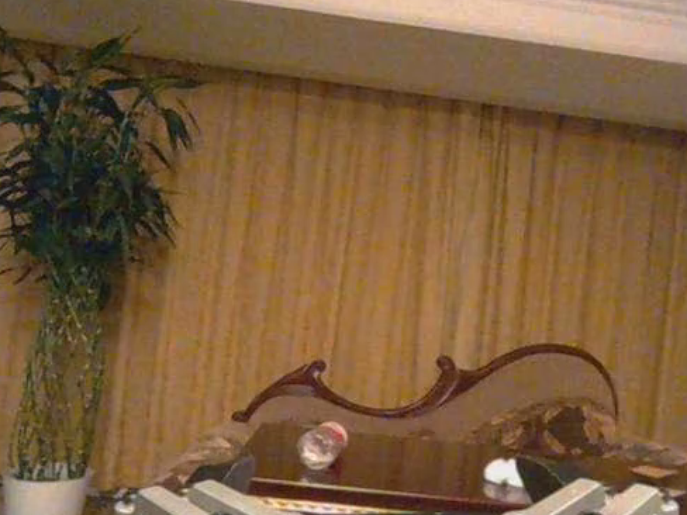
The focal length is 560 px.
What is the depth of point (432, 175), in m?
2.956
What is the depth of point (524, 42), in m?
2.191
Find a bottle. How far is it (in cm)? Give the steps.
Pixel: (320, 445)
Edges: (301, 463), (344, 429)
Span in pixels = sqrt((344 - 301)^2 + (463 - 429)^2) = 55 px
True span: about 9.4 cm
Distance from the camera = focal length * true span / span in pixels = 560 * 9.4 / 55 = 95.7 cm
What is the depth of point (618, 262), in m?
3.035
